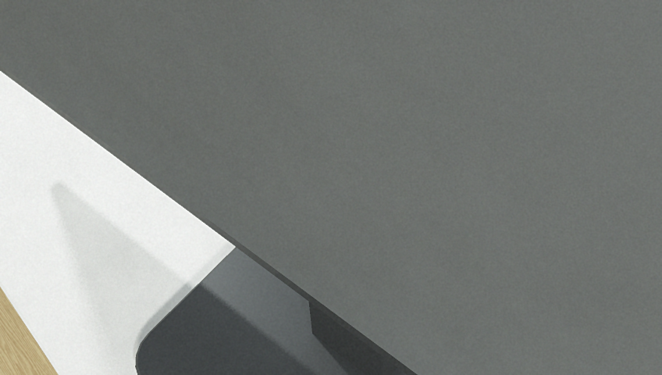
Quick one: depth of point x=638, y=25? about 166 mm
Quick one: depth of point x=161, y=130? about 401 mm
Quick one: depth of point x=455, y=173? about 250 mm
Quick one: depth of point x=286, y=291? about 515 mm
Quick one: depth of point x=433, y=339? about 350 mm
Quick one: depth of point x=347, y=320? about 408 mm
